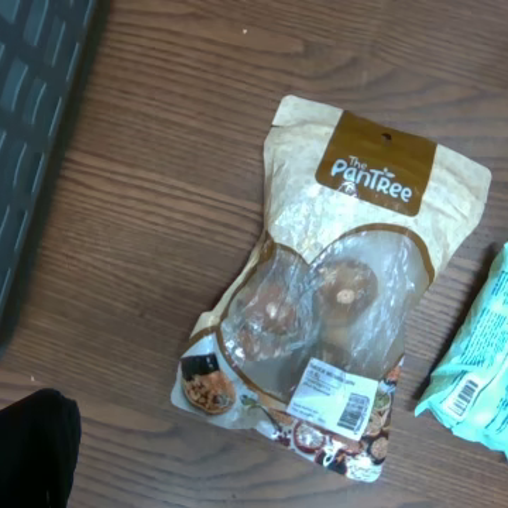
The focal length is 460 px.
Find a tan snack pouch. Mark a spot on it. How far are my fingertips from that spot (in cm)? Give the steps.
Where the fingertips would meet: at (287, 417), depth ~ 9.5 cm
Tan snack pouch: at (288, 366), depth ~ 28.4 cm
Ahead = object depth - fingertip depth = 28.4 - 9.5 = 18.9 cm
Right of the fingertips ~ -0.1 cm
Down from the fingertips ~ 3.5 cm
Straight-line distance = sqrt(ahead**2 + right**2 + down**2) = sqrt(18.9**2 + (-0.1)**2 + 3.5**2) = 19.2 cm
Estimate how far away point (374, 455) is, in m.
0.29
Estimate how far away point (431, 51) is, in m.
0.33
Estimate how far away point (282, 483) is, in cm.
31.0
